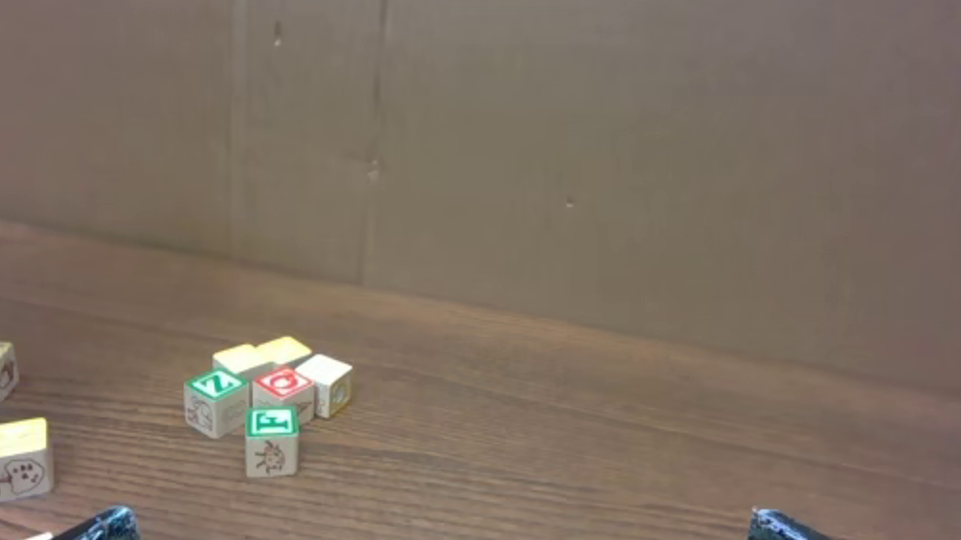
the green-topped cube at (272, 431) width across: 30 millimeters
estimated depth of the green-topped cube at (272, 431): 370 millimeters
